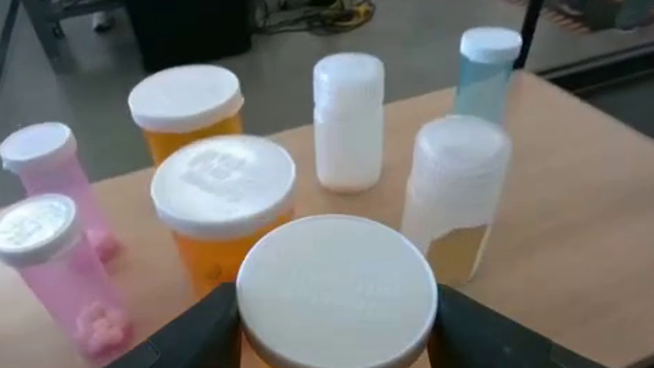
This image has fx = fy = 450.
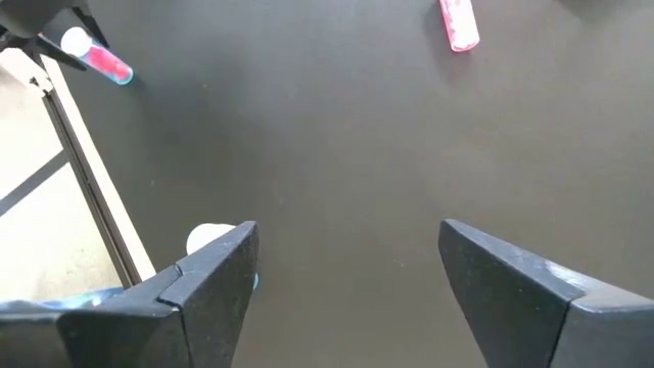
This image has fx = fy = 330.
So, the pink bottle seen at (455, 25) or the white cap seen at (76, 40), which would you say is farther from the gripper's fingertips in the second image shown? the white cap
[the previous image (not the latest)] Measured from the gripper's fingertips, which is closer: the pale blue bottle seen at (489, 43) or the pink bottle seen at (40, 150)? the pink bottle
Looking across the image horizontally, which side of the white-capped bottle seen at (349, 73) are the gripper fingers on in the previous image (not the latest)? left
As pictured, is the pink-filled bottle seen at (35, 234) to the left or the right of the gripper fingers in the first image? left
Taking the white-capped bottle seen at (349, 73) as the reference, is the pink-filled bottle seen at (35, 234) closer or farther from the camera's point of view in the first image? closer
